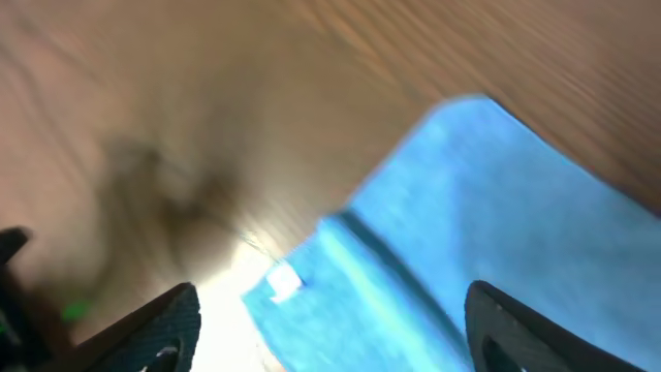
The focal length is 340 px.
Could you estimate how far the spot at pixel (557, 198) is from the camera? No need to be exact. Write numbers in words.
Twenty-five centimetres.
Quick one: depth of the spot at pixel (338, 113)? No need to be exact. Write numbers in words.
Twenty-nine centimetres.
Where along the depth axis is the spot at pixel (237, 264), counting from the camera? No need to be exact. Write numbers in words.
Twenty-nine centimetres.
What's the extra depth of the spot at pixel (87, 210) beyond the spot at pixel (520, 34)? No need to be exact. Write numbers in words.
Five centimetres.
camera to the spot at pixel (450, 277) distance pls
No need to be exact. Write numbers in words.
Twenty-five centimetres.
